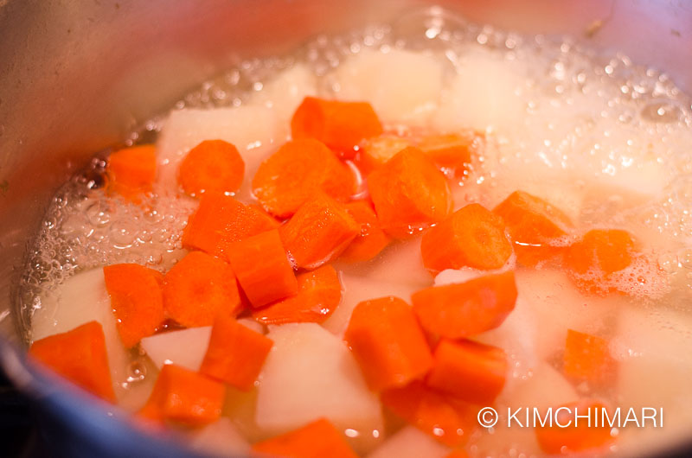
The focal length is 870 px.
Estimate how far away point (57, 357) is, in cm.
21.5
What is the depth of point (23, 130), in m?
0.262
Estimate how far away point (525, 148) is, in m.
0.280
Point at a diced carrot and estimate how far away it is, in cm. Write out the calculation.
Pixel: (466, 305)
Edge pixels: (416, 315), (515, 294)
Apparent span = sqrt((515 - 416)^2 + (315 - 294)^2) = 101 px
Real span: about 2.5 cm
Distance = focal length * real span / apparent span = 870 * 2.5 / 101 = 21.5 cm
